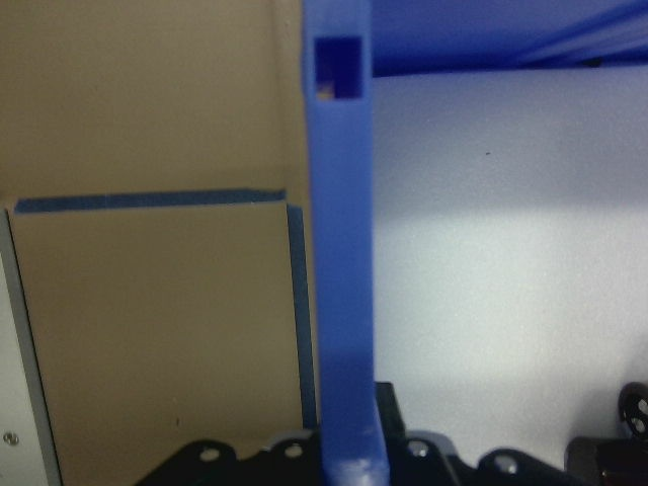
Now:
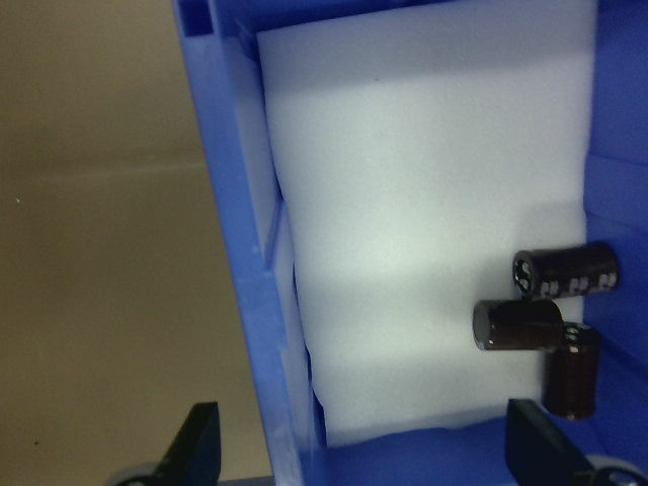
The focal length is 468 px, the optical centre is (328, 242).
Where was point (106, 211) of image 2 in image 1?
out of view
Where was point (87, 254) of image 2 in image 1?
out of view
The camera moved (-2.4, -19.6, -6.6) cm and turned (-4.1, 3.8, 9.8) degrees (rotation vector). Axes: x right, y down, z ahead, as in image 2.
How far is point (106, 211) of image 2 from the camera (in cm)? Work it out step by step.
In image 1: out of view, so can't triangulate
Depth by eye ~ 29.3 cm
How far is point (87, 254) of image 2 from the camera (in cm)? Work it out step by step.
In image 1: out of view, so can't triangulate
Depth by eye ~ 29.9 cm
